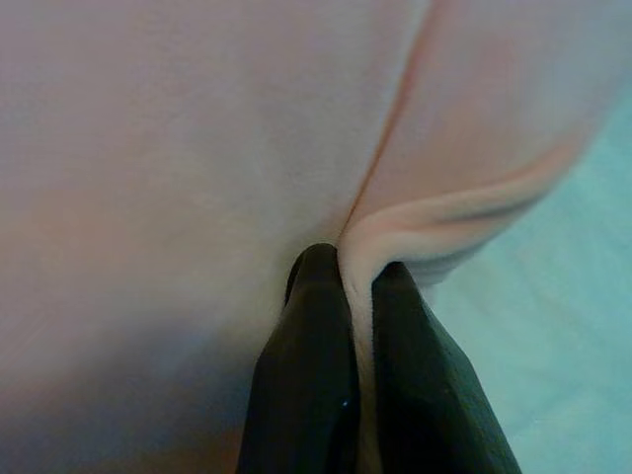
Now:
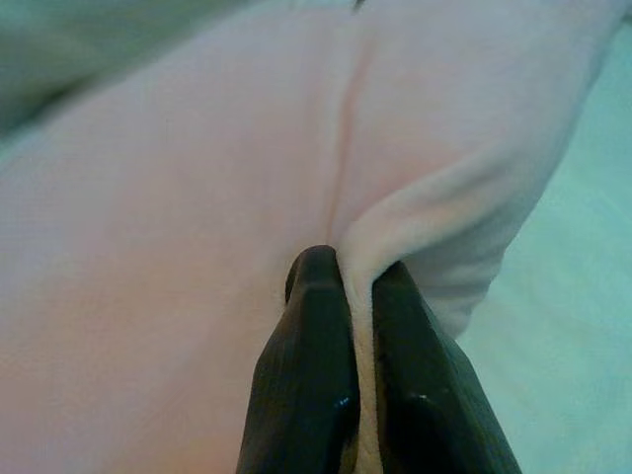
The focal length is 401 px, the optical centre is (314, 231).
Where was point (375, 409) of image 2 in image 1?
on the gripper
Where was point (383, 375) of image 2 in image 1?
on the gripper
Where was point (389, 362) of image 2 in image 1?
on the gripper
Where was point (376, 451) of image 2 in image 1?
on the gripper
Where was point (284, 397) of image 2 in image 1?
on the gripper
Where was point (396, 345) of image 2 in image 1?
on the gripper
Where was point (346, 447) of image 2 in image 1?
on the gripper
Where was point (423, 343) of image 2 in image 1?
on the gripper
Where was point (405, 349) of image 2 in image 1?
on the gripper
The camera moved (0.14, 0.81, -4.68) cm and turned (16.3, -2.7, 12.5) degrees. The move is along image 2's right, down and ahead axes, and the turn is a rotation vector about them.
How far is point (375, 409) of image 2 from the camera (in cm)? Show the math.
Match in image 1: it moves with the camera, so can't triangulate
Estimated depth ~ 6.2 cm
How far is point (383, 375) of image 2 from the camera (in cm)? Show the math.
Match in image 1: it moves with the camera, so can't triangulate
Estimated depth ~ 6.1 cm
